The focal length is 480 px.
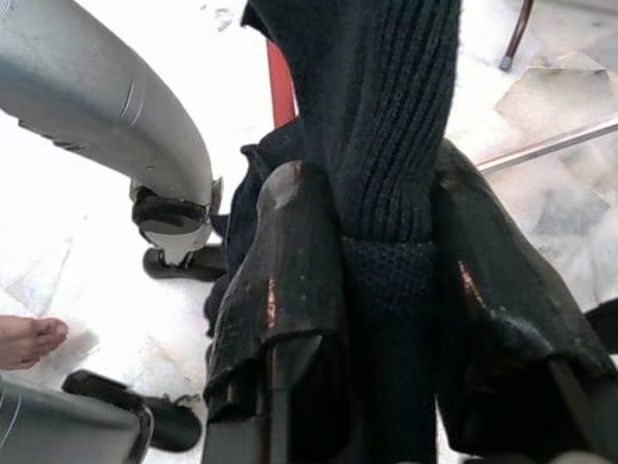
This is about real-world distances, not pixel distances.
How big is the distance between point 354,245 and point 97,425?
0.431 metres

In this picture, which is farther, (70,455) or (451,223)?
(70,455)

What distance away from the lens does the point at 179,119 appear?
1.259 ft

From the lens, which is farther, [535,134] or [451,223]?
[535,134]

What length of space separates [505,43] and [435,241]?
3.971ft

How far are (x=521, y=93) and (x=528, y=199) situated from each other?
0.263 metres

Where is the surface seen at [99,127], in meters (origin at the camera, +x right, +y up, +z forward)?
(-0.141, 0.070, 0.327)

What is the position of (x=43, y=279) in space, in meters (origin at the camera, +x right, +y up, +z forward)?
(-0.469, -0.083, 0.869)

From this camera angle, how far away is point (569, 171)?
99.2cm

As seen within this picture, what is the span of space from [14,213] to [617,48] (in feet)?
4.480

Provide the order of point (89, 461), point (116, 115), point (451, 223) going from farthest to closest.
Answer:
point (89, 461), point (116, 115), point (451, 223)

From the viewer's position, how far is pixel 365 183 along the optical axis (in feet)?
0.208

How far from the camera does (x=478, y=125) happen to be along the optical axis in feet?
3.339

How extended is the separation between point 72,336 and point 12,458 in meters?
0.552

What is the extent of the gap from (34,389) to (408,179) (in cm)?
38.1

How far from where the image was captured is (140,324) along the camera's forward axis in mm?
850

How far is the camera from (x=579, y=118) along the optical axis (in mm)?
1039

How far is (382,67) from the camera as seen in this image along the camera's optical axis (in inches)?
2.29

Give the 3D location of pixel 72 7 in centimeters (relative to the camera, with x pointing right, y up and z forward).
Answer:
(-14.6, 13.9, 29.9)

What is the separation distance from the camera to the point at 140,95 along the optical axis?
337mm

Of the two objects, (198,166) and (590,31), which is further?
(590,31)

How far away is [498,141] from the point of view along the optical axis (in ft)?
3.303

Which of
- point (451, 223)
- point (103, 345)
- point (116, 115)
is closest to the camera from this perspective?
point (451, 223)
